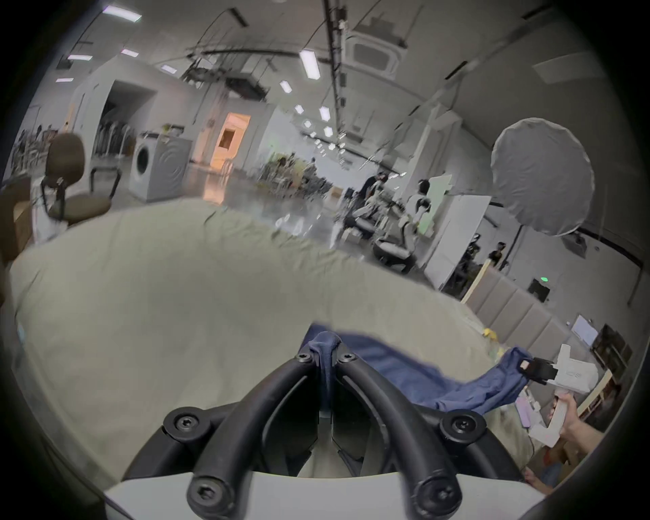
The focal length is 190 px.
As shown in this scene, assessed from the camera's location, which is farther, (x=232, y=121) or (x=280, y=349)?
(x=232, y=121)

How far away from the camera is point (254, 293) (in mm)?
463

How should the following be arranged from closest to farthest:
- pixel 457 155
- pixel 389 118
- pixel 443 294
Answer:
pixel 443 294 < pixel 457 155 < pixel 389 118

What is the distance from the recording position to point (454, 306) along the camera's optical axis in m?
1.018

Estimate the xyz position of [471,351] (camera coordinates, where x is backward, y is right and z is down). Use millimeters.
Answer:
(-599, 617, 383)

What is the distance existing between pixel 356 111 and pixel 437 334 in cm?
824.2

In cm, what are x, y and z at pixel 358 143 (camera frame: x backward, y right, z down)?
(-664.4, 129.2, -462.4)

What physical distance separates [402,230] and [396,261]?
1.716 ft

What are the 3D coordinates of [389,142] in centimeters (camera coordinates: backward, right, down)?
(-653.1, 259.2, -476.2)

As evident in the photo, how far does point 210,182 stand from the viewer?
3.748 metres

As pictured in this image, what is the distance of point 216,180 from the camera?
4.152 metres

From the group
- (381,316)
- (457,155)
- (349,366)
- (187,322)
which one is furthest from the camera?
(457,155)

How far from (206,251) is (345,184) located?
709.7cm

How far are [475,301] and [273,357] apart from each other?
53.87 inches

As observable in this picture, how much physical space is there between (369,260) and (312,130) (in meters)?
5.953

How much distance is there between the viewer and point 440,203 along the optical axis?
3731 mm

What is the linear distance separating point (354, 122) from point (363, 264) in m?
7.626

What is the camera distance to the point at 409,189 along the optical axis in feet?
17.176

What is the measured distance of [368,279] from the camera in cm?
86.7

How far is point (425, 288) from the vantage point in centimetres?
111.4

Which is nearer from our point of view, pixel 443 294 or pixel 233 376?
pixel 233 376

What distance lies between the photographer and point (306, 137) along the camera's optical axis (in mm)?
6208

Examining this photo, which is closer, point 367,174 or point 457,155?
point 457,155
